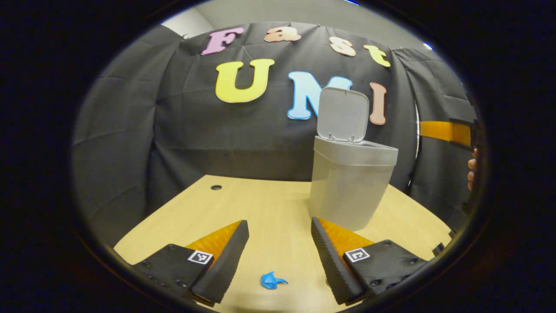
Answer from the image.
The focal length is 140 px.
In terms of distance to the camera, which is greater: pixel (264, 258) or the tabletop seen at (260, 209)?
tabletop seen at (260, 209)
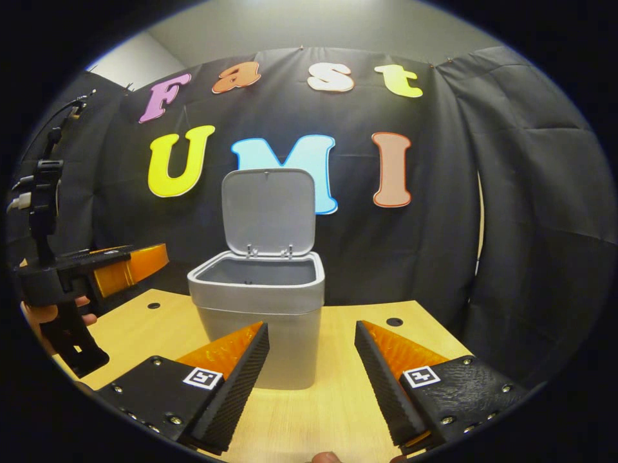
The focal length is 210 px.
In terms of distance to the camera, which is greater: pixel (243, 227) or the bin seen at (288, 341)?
pixel (243, 227)
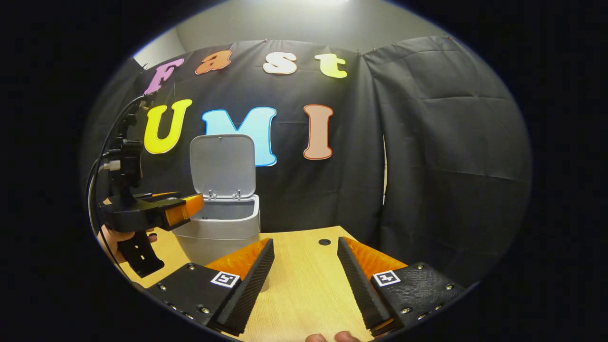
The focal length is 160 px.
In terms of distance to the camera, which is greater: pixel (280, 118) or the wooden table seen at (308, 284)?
pixel (280, 118)
